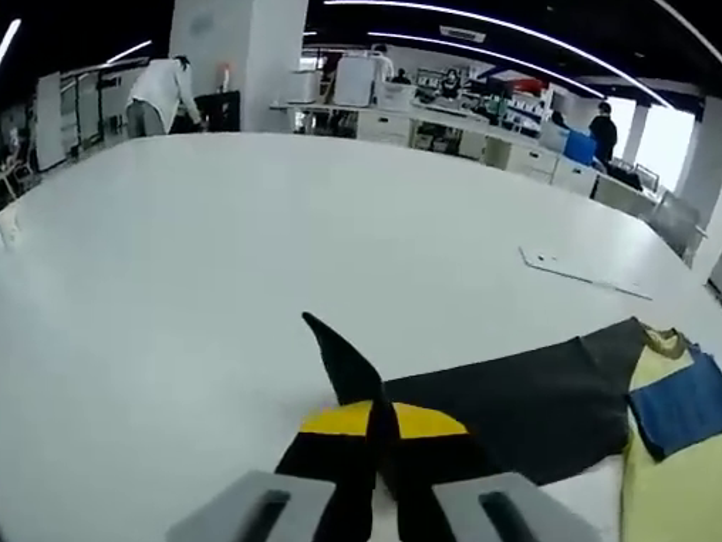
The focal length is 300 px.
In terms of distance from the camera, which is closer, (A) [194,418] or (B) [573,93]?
(A) [194,418]

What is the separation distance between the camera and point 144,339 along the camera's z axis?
9.59 inches

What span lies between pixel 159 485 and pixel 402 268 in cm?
34.3

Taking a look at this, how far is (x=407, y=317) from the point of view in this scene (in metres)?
0.301

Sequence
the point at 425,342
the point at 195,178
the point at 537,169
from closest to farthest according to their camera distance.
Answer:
the point at 425,342 → the point at 195,178 → the point at 537,169

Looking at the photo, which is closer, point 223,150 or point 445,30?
point 223,150

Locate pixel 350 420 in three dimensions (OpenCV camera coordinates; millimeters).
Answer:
(-5, 57, 106)

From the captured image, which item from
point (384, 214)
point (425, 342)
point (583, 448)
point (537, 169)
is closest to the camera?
point (583, 448)

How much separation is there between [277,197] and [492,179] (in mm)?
567

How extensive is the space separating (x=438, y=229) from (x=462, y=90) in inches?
230.82

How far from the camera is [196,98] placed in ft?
6.182

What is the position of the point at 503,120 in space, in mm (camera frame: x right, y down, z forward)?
(2531, -2755, 4496)

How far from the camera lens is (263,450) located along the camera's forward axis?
0.587 feet

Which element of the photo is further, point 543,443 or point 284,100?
point 284,100

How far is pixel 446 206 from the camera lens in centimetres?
53.6

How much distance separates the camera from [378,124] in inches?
81.07

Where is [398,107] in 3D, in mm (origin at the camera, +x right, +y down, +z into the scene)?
(266, -1229, 2008)

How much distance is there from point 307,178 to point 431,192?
10.18 inches

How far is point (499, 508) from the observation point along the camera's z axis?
52 mm

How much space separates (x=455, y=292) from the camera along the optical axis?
0.335 metres

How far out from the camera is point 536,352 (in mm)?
250

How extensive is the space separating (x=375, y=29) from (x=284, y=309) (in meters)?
6.435

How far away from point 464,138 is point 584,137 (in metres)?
2.519
